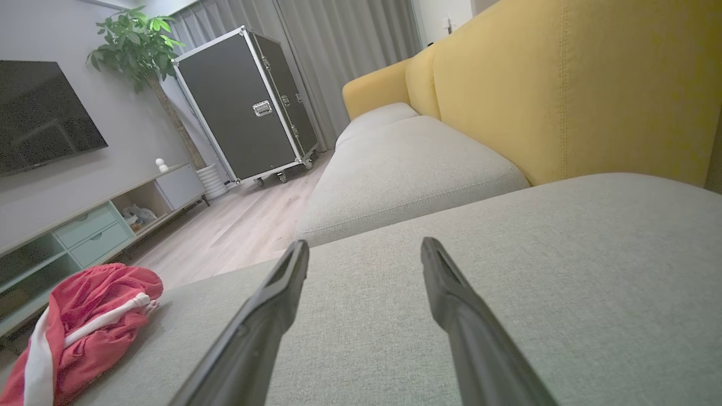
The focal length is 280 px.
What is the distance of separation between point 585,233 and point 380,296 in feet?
0.760

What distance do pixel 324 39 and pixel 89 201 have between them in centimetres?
272.4

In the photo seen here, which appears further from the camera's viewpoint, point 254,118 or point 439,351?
point 254,118

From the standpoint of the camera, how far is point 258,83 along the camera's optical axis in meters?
2.311

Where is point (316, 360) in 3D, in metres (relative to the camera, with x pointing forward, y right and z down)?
(0.254, -0.041, 0.123)

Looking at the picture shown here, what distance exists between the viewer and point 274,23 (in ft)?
9.878

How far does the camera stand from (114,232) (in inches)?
75.95

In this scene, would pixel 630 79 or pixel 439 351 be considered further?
pixel 630 79

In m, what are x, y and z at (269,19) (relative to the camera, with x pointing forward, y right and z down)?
(2.995, -1.011, -2.269)

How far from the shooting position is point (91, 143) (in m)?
2.140

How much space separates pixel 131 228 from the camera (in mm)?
2193

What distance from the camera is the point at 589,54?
427 mm

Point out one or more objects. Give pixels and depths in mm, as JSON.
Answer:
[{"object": "black wheeled flight case", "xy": [249, 107], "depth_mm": 2399}, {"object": "TV cabinet", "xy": [84, 231], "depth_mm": 1753}, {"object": "garment", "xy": [78, 333], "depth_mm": 330}]

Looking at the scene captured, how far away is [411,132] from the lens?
1.089 meters

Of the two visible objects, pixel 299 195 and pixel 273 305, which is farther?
pixel 299 195

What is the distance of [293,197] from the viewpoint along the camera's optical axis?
2174 mm

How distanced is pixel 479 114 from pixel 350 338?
2.667ft

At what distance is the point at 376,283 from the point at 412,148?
2.120 feet
